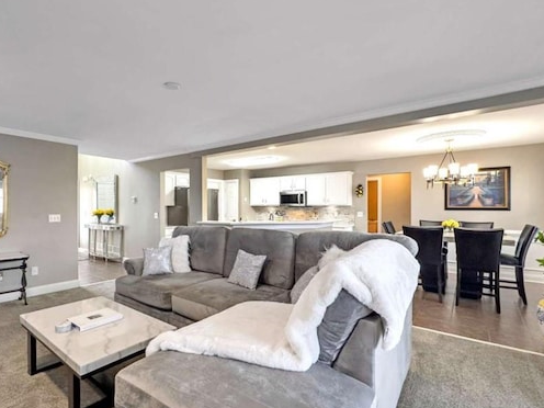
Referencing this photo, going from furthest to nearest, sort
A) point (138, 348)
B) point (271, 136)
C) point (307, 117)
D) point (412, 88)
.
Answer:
1. point (271, 136)
2. point (307, 117)
3. point (412, 88)
4. point (138, 348)

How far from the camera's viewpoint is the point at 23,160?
158 inches

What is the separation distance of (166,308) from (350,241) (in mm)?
1779

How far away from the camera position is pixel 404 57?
2322 mm

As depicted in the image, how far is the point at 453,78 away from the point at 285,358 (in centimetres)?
270

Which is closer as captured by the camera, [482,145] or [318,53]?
[318,53]

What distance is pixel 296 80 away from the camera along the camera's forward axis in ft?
8.75

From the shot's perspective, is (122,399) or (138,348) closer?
(122,399)

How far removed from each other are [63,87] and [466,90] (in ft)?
12.4

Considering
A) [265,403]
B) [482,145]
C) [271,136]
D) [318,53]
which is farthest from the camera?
[482,145]

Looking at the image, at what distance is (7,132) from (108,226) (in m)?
3.41

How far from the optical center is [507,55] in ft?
7.71

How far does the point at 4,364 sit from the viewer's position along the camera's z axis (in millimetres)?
2156

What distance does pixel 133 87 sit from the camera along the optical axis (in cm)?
265

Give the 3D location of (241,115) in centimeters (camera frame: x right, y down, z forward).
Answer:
(-39, -107, 360)

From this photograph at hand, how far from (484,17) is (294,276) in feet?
7.40

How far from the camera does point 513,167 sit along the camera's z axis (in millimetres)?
5763

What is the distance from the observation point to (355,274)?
1367 mm

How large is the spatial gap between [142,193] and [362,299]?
6200 millimetres

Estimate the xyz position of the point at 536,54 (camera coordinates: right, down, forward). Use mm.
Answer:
(1913, -1085, 2351)

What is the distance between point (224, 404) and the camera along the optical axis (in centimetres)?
108

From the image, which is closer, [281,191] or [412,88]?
[412,88]

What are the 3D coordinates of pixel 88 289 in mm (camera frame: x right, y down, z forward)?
(-2959, 1369, 4430)
